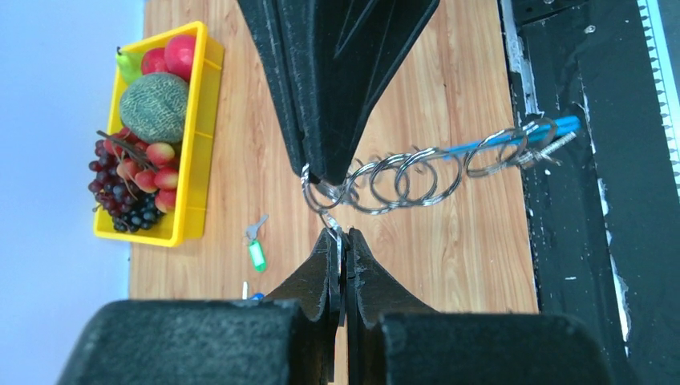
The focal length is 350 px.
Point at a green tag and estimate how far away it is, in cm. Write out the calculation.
Pixel: (256, 252)
Edges: (252, 242), (262, 271)
Size in the image = sqrt((262 - 252)^2 + (271 - 242)^2) = 31 px
Actual size: about 4.7 cm
Depth = focal length * actual size / size in the image = 350 * 4.7 / 31 = 53.1 cm
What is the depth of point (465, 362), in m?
0.03
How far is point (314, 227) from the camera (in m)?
0.48
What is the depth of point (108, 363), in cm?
3.0
